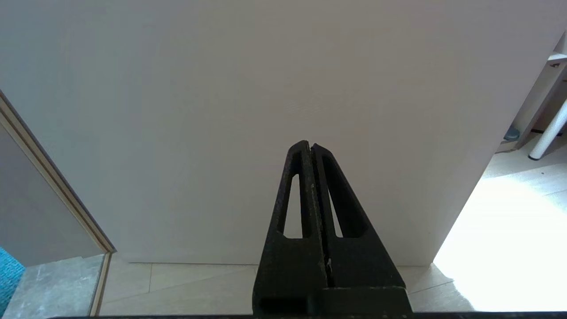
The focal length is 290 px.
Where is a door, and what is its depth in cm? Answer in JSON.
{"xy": [266, 89], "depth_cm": 48.4}
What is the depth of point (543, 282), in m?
0.833
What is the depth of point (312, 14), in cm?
40.7
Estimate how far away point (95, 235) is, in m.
0.814
